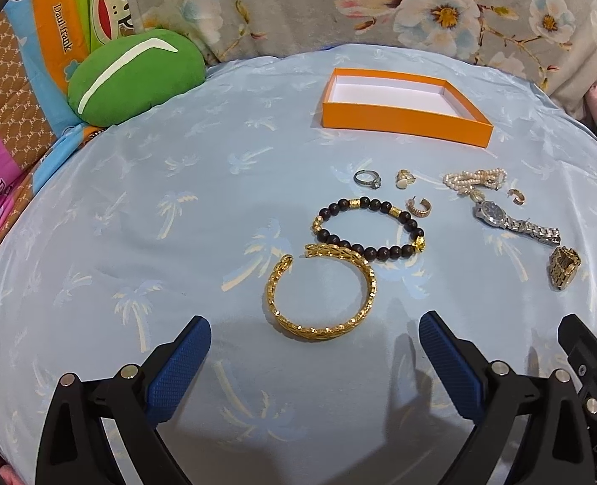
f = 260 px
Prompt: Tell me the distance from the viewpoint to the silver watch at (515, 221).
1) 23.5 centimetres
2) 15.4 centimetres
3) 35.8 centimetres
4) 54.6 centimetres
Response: 2

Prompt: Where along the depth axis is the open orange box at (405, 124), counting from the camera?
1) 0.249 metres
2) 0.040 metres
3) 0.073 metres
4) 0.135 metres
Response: 1

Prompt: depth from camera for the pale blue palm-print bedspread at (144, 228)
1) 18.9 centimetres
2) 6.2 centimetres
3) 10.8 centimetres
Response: 1

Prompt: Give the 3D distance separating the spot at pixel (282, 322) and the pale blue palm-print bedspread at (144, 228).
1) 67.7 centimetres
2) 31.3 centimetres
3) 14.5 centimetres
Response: 3

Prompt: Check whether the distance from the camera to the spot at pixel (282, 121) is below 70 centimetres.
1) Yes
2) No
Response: 1

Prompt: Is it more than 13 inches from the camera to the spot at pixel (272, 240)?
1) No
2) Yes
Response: 1

